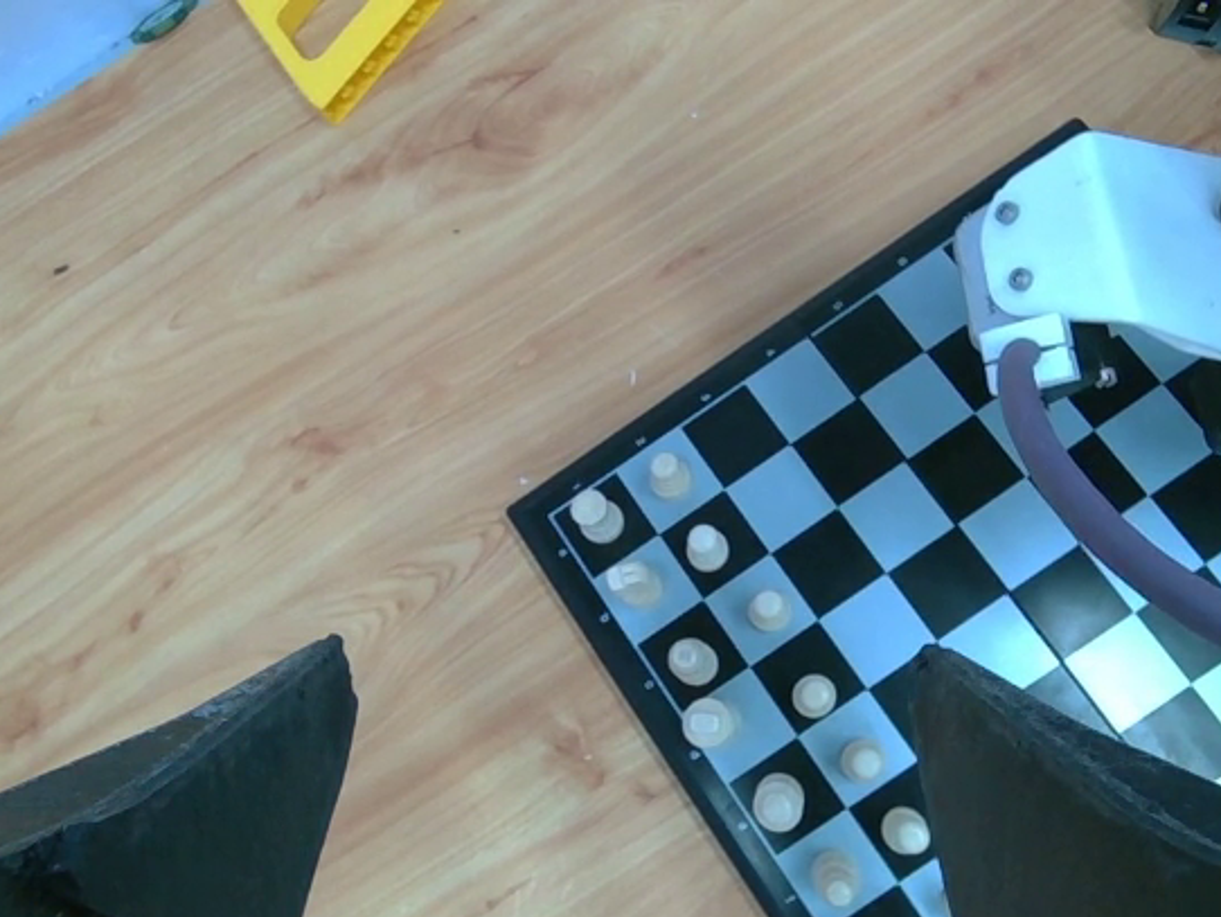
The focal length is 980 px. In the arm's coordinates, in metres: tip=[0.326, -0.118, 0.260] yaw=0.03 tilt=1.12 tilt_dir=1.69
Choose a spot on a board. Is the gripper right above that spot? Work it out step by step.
Board: pixel (879, 512)
Spot straight below the gripper: (743, 725)
Gap right in the image ≈ 0.053 m
Gap up in the image ≈ 0.081 m
Image right, in the arm's axes = (cos(yaw), sin(yaw)) = (cos(0.03), sin(0.03)) = (1.000, 0.030)
Image up, in the arm's axes = (-sin(yaw), cos(yaw)) = (-0.030, 1.000)
Move = gap right × image right + gap up × image up = 0.053 × (1.000, 0.030) + 0.081 × (-0.030, 1.000) = (0.051, 0.083) m
Target = tip + move = (0.326, -0.118) + (0.051, 0.083) = (0.377, -0.035) m
Distance to move = √(0.051² + 0.083²) = 0.097 m
Lined up (within 0.02 m)? 0.097 ≥ 0.02, so no
